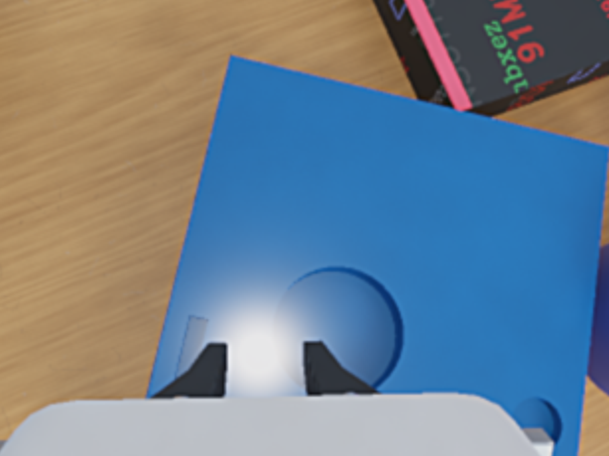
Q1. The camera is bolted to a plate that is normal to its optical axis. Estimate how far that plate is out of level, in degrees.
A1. 17°

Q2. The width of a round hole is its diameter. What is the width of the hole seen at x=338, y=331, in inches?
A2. 1.9in

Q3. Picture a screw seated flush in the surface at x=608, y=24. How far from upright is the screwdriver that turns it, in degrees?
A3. 0°

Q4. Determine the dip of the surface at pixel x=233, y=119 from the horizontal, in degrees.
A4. 0°

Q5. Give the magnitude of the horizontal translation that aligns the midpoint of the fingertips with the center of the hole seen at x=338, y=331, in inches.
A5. 1.2in

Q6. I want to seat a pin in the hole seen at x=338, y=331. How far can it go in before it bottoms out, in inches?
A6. 0.4in

